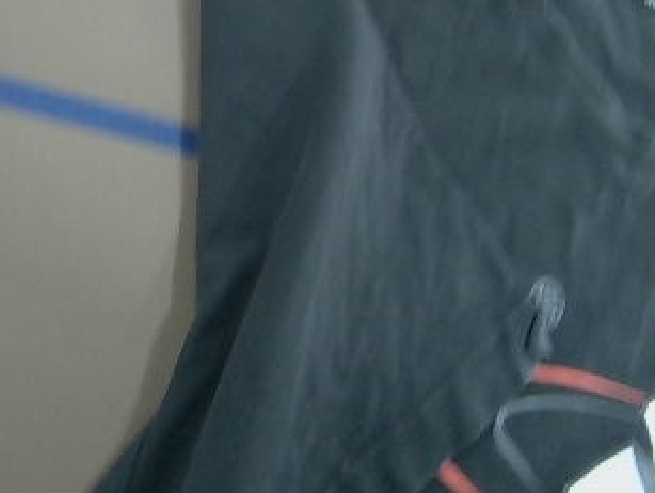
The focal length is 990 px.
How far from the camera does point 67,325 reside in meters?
0.315

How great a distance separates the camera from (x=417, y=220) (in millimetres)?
369

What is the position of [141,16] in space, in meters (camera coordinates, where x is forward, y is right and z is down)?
(0.338, -0.064, -0.080)

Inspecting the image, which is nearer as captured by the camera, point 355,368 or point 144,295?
point 144,295

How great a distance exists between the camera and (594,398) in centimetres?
39.8

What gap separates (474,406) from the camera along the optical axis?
36.8 centimetres

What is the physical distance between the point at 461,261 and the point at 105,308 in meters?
0.134

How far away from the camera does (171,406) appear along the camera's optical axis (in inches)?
12.69

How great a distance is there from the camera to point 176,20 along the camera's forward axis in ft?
1.126

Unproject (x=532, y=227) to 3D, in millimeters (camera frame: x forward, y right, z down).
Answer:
(394, 80, -8)

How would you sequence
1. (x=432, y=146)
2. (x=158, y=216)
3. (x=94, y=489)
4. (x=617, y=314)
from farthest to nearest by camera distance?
(x=617, y=314)
(x=432, y=146)
(x=158, y=216)
(x=94, y=489)

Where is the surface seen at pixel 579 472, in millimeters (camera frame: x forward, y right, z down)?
(391, 96, 86)

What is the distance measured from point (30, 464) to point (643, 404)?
9.44 inches

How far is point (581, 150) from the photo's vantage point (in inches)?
16.07

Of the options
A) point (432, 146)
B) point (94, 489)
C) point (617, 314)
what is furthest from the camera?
point (617, 314)

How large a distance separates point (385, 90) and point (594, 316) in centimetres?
12.4

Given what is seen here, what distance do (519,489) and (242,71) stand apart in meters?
0.185

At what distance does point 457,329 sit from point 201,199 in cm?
10.7

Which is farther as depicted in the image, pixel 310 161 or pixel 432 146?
pixel 432 146

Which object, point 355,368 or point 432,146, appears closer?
point 355,368

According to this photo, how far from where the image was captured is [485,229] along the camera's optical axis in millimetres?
383

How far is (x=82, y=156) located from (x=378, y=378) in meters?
0.129

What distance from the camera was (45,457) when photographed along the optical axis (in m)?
0.309
